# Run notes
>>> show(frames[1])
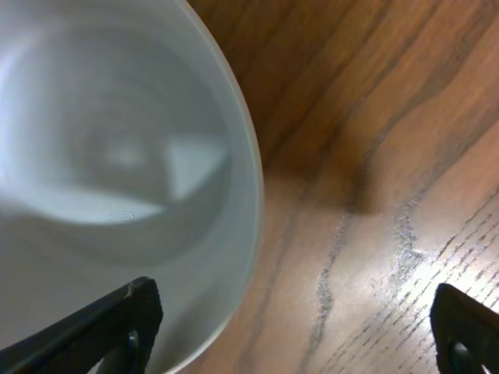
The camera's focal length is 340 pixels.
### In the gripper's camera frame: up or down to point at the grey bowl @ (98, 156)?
up

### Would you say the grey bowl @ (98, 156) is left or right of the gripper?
left

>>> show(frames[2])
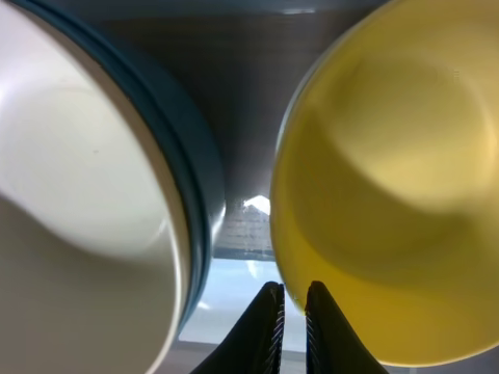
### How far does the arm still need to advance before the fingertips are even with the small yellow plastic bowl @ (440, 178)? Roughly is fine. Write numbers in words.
seven centimetres

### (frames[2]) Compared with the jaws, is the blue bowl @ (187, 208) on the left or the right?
left

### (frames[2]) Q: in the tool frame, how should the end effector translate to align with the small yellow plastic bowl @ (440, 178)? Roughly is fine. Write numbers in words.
seven centimetres right / one centimetre up

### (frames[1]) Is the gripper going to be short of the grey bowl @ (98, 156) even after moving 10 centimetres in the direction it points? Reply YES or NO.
NO

